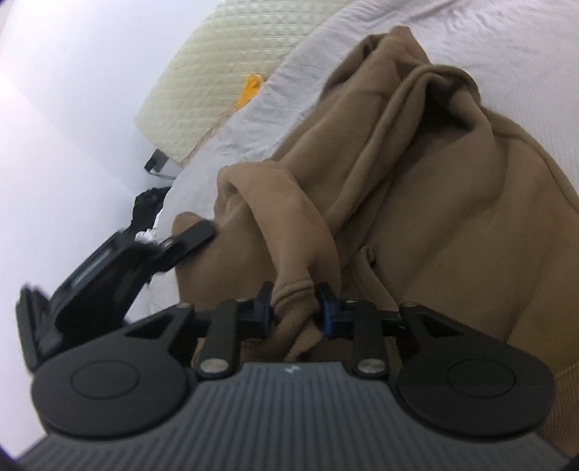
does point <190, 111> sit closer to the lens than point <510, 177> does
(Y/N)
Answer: N
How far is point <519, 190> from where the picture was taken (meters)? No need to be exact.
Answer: 0.14 m.
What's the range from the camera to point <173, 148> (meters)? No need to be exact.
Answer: 1.15 m from the camera.
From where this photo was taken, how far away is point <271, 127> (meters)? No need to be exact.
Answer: The depth is 0.70 m.
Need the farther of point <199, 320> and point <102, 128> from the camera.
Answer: Farther: point <102, 128>
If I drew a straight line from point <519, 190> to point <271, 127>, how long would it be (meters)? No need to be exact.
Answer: That's roughly 0.65 m.
